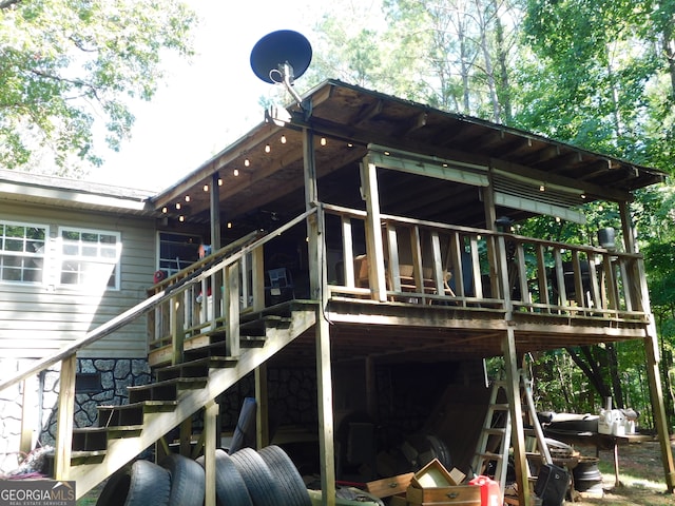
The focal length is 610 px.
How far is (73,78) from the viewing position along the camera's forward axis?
727 inches

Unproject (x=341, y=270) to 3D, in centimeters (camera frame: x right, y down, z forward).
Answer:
(5, 22, 771)

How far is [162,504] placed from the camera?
475 centimetres

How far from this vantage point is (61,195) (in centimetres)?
859

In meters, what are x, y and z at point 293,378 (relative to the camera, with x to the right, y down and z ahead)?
(-0.77, 2.22, 10.70)

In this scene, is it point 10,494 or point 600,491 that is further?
point 600,491

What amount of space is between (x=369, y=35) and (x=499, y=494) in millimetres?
24180

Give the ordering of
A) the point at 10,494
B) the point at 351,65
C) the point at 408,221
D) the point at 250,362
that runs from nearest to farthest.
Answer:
the point at 10,494
the point at 250,362
the point at 408,221
the point at 351,65

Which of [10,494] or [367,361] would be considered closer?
[10,494]

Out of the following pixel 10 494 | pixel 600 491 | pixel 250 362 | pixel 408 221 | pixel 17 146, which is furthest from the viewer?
pixel 17 146

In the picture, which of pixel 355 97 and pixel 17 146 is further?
pixel 17 146

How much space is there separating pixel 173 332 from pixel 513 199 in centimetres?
474

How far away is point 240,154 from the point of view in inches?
281

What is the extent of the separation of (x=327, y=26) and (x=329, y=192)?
21.9 metres

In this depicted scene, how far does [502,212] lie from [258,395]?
18.7ft

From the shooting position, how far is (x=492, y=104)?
72.8ft

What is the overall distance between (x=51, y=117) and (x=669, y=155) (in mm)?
17066

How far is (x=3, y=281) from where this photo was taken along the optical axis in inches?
337

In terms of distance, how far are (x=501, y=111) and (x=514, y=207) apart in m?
14.9

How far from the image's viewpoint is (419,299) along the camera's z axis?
753 cm

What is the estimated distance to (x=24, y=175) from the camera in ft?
28.0

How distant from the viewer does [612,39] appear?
1462 centimetres

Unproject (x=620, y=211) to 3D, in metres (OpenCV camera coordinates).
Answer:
(4.45, -0.65, 9.55)
